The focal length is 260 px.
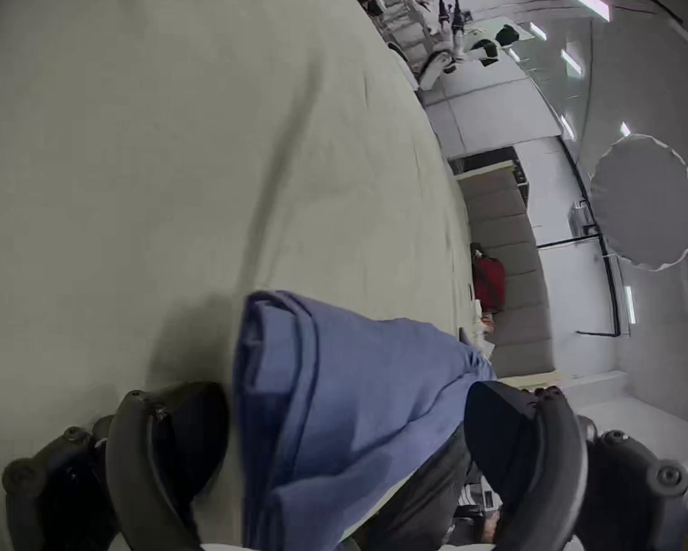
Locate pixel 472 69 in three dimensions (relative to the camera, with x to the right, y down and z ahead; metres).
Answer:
(1.839, -2.927, 2.583)

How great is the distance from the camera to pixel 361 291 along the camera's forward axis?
0.194 m

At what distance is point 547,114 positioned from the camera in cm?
197.8

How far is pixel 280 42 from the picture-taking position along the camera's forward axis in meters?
0.152

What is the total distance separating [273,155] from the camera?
0.135m

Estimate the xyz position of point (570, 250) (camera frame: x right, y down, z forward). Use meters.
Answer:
(5.343, -0.538, 4.530)

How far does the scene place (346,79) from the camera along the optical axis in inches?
9.95

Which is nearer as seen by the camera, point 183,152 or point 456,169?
point 183,152

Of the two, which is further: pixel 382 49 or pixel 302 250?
pixel 382 49

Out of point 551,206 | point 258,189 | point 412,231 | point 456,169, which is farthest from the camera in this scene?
point 551,206

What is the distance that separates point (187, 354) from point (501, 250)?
1340 mm

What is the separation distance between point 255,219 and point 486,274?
3.666ft

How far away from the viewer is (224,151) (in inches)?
4.22

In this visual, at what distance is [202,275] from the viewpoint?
9.3cm

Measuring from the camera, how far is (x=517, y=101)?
7.187ft

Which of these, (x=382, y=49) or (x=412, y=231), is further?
(x=382, y=49)

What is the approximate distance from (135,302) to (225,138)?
3.45 inches

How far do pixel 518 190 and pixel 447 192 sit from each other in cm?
68.2

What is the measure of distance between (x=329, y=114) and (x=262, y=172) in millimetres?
117

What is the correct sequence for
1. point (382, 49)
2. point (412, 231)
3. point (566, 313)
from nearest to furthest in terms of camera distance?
1. point (412, 231)
2. point (382, 49)
3. point (566, 313)

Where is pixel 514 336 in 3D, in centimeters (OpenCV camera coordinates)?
(77.8, 28.6, 99.1)

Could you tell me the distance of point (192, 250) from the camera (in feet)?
0.295

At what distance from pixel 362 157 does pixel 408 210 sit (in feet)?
0.425
